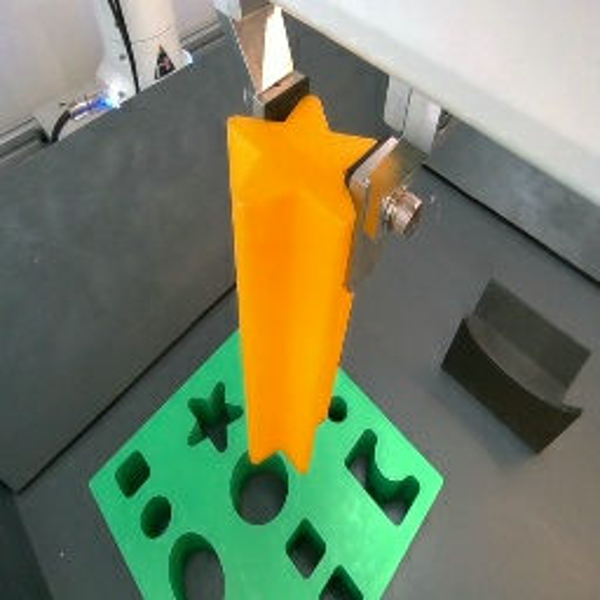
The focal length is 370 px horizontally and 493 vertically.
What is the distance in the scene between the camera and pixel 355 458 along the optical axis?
37.4 centimetres

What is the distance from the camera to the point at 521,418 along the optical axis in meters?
0.381

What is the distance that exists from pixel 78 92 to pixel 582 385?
3.012ft

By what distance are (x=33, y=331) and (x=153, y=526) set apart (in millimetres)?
190

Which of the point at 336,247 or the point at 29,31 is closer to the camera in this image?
the point at 336,247

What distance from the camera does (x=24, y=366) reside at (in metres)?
0.362

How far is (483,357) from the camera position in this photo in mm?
382

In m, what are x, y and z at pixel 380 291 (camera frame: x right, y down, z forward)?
(0.118, -0.011, 0.493)

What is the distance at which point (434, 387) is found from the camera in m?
0.425

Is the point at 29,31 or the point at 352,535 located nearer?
the point at 352,535

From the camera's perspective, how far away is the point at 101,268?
404mm

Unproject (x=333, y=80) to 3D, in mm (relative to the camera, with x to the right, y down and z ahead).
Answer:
(67, -272, 597)

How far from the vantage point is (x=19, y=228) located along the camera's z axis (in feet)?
1.180

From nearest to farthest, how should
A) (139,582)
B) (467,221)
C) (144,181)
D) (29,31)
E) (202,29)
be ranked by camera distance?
1. (139,582)
2. (144,181)
3. (467,221)
4. (29,31)
5. (202,29)

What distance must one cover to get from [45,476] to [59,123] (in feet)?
1.546

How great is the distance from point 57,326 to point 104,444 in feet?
0.347

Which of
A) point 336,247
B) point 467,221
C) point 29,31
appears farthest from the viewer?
point 29,31

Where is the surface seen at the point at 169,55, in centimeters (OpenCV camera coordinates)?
(-18.5, -27.9, 54.7)

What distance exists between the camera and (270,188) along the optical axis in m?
0.116

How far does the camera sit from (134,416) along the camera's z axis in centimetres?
41.1

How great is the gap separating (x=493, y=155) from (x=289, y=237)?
525 millimetres

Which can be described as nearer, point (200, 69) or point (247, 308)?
point (247, 308)

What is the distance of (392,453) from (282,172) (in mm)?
276
